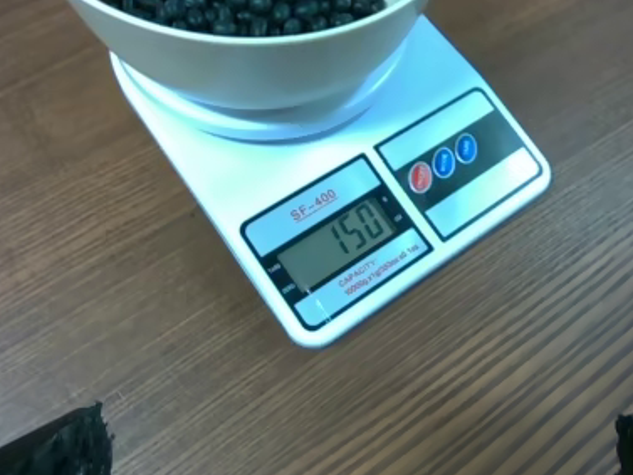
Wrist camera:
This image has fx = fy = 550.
What 3D move, in the hand's own frame, puts the fingertips on the bowl seen at (237, 73)?
A. left: 0.046 meters / up: 0.045 meters / forward: 0.120 meters
B. left: 0.046 meters / down: 0.045 meters / forward: 0.120 meters
C. right: 0.046 meters / down: 0.045 meters / forward: 0.120 meters
D. right: 0.046 meters / up: 0.045 meters / forward: 0.120 meters
A
Robot, how far forward along the gripper's axis is the display seen at (361, 229) from your fingertips?
A. 0.151 meters
B. 0.256 meters
A
Measured only along the gripper's pointing direction, how far away from the fingertips is the scale seen at (350, 187)?
A. 0.163 meters
B. 0.075 meters
C. 0.016 meters
D. 0.035 meters
A
how much do we shift the wrist sideways to center the fingers on the display seen at (361, 229)
(in meters)
left: 0.006 meters
